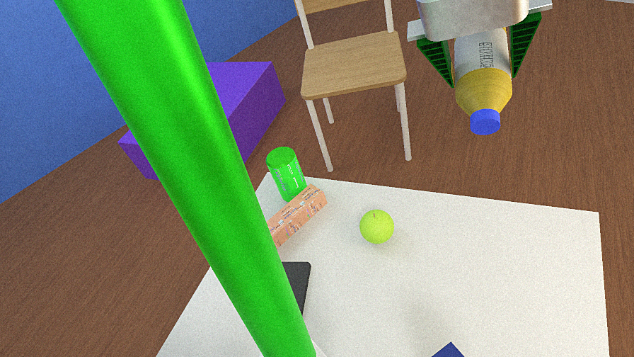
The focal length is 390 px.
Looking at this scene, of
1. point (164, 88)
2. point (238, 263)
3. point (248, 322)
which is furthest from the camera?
point (248, 322)

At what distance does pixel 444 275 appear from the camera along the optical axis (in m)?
0.703

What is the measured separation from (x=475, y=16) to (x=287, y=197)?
614 millimetres

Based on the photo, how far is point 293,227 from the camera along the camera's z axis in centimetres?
83.9

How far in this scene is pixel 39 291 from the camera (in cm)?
186.5

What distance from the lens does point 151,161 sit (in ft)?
0.785

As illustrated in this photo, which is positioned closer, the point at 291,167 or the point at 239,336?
the point at 239,336

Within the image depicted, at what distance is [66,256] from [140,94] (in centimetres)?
218.0

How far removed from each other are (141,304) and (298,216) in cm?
118.4

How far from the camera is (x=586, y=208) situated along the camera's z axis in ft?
4.842

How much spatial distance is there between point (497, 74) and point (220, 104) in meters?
0.316

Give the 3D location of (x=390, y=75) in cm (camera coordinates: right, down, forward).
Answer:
(29.5, -41.1, 157.0)

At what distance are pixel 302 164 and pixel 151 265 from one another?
858mm

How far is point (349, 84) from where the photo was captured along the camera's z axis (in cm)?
159.6

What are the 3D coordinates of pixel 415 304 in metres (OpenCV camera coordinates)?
(0.170, 0.217, 0.678)

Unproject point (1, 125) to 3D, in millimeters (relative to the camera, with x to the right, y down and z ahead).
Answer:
(-1842, -307, 2296)

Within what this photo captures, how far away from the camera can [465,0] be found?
34.2cm

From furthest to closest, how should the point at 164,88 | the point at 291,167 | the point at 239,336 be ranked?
the point at 291,167, the point at 239,336, the point at 164,88

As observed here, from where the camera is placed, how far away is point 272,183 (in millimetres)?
974

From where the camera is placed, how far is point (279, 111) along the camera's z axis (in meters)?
2.413

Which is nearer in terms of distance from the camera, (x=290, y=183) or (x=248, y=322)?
(x=248, y=322)

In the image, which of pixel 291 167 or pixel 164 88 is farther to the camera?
pixel 291 167

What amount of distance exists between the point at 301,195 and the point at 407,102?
148.1 cm
